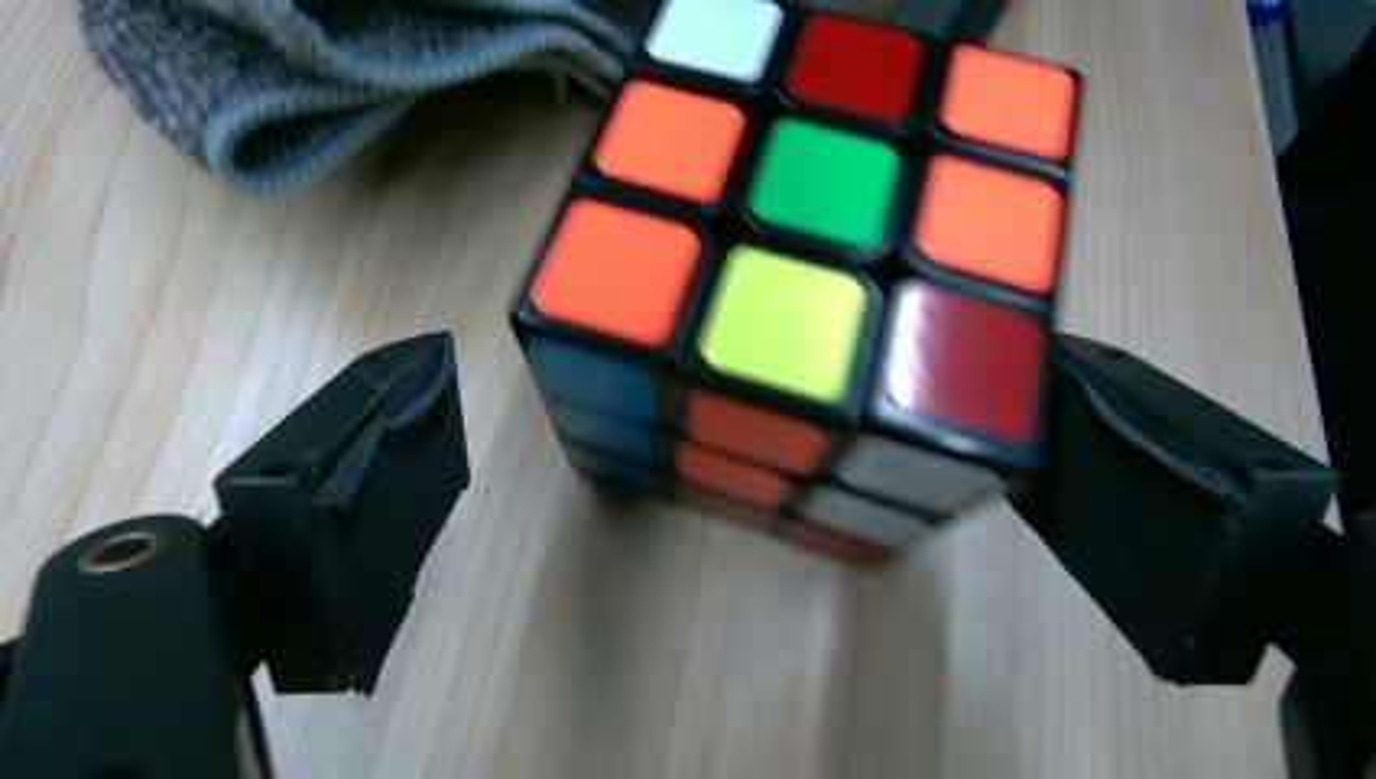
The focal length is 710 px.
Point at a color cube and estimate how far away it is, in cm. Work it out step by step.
Position in the image: (780, 316)
Opposite edges: (556, 224), (1047, 333)
Size in the image = √((1047 - 556)² + (333 - 224)²) = 503 px
Real size ≈ 5.2 cm
Depth = focal length × real size / size in the image = 710 × 5.2 / 503 = 7.3 cm
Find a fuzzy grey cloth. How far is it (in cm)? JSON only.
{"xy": [270, 82], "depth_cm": 9.8}
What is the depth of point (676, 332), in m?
0.072
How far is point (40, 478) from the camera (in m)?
0.123
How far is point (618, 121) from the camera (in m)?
0.080
